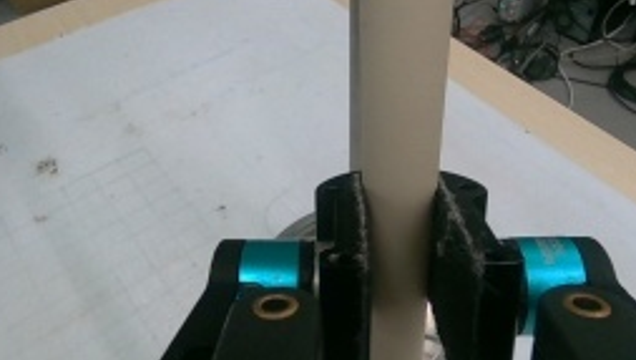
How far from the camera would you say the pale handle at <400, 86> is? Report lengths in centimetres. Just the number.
9.1
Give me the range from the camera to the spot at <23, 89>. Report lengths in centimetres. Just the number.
52.6
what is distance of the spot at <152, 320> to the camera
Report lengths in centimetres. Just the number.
35.6
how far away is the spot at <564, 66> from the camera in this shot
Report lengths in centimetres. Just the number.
155.3
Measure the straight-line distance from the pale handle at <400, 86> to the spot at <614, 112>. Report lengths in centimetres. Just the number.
154.8
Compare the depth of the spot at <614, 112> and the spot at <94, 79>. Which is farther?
spot at <614, 112>
